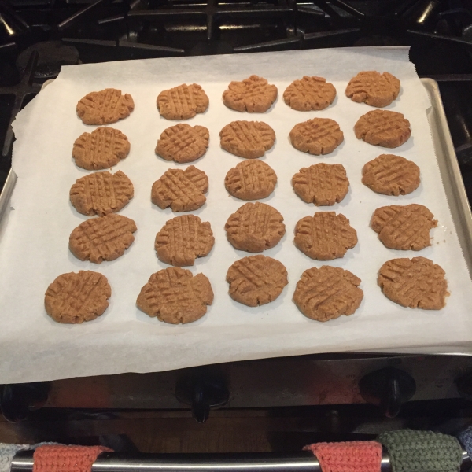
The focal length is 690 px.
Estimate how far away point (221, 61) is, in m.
0.884
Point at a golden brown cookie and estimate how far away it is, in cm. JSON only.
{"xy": [175, 296], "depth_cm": 69.7}
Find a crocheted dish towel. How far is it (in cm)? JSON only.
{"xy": [348, 456], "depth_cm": 63.1}
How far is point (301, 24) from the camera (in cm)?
93.0
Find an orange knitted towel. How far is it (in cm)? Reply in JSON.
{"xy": [66, 458], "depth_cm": 63.7}
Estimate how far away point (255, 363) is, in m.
0.641
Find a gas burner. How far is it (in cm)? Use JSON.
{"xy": [48, 59], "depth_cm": 89.6}
